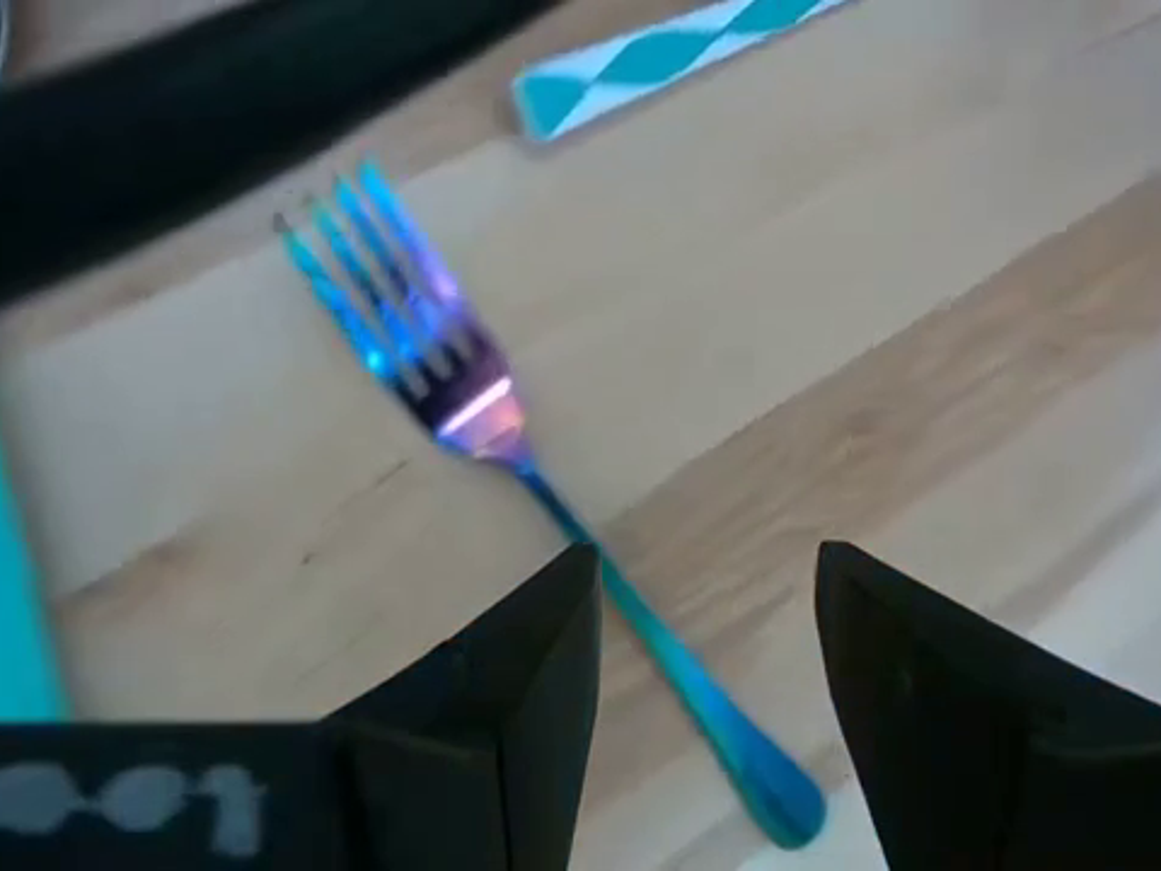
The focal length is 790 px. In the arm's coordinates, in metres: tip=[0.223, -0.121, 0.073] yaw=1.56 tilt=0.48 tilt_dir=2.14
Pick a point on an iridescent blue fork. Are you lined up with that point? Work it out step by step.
Iridescent blue fork: at (523, 460)
Going straight down, the gripper lands at: (548, 491)
Offset right in the image ≈ -0.006 m
Offset up in the image ≈ 0.008 m
Image right, in the arm's axes = (cos(yaw), sin(yaw)) = (cos(1.56), sin(1.56)) = (0.011, 1.000)
Image up, in the arm's axes = (-sin(yaw), cos(yaw)) = (-1.000, 0.011)
Move = offset right × image right + offset up × image up = -0.006 × (0.011, 1.000) + 0.008 × (-1.000, 0.011) = (-0.008, -0.006) m
Target = tip + move = (0.223, -0.121) + (-0.008, -0.006) = (0.215, -0.127) m
Length of the move = √((-0.008)² + (-0.006)²) = 0.010 m
Lined up (within 0.02 m)? 0.010 < 0.02, so yes
